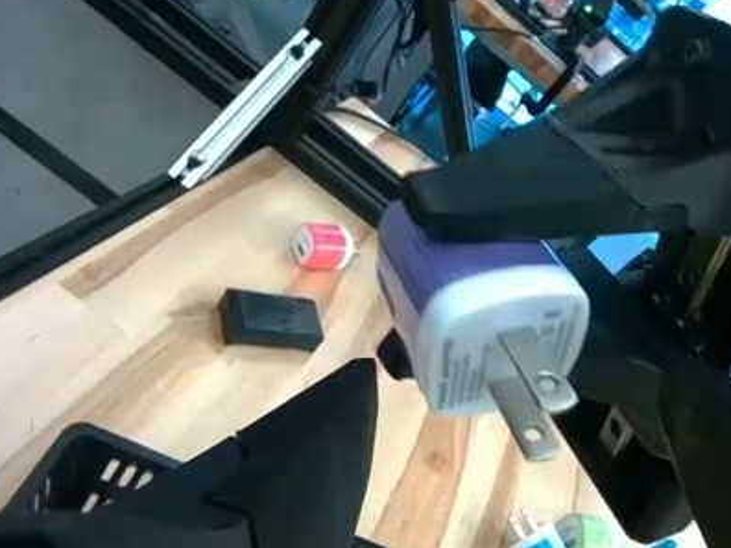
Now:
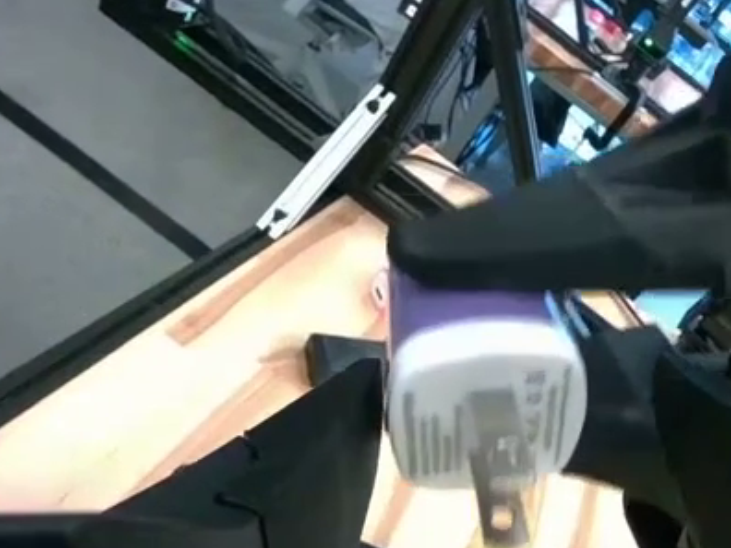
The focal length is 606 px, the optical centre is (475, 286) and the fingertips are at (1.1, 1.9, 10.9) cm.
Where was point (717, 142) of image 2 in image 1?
[662, 92]
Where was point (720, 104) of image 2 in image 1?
[664, 55]
